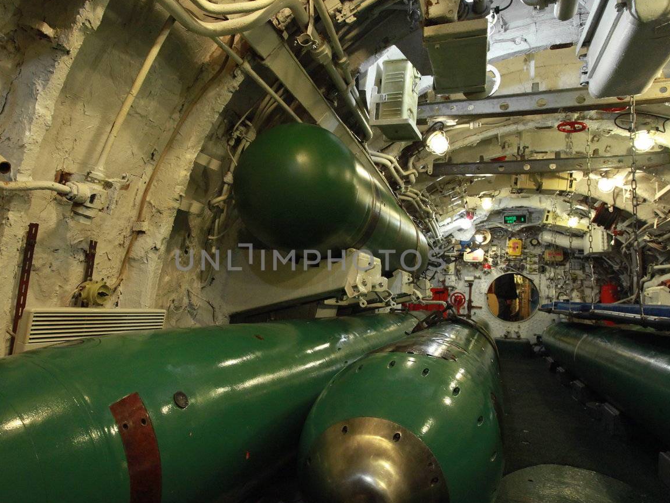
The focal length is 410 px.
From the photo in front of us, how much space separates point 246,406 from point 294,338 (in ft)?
2.27

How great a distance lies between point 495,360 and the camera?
14.0 feet

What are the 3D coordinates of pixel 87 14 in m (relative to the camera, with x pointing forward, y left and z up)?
(1.88, 1.16, 1.11)

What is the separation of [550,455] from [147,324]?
10.5 feet

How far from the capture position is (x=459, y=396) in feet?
5.70

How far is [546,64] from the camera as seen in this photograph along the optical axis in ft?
18.3

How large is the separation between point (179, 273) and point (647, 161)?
728 centimetres

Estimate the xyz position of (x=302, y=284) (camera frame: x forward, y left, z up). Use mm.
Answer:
(3713, 305, -297)

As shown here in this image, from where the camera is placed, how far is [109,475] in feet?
3.85

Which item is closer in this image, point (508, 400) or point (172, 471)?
point (172, 471)

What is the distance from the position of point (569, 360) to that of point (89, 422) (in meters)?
5.76

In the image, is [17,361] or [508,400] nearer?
[17,361]

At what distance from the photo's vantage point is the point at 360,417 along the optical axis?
5.12ft

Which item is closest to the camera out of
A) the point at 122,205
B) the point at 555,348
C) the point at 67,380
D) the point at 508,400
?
the point at 67,380

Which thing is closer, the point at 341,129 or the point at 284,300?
the point at 284,300

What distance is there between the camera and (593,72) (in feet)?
11.3

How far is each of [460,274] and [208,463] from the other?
12581mm

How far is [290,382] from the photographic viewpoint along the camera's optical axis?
2068mm

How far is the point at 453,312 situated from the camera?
5.48m

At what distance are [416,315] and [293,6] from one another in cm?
421

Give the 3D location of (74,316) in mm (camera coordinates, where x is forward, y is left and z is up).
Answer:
(1895, 1247, -311)

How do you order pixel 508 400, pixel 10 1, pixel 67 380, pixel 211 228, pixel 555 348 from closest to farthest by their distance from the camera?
pixel 67 380 < pixel 10 1 < pixel 211 228 < pixel 508 400 < pixel 555 348

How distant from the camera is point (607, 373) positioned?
395 cm
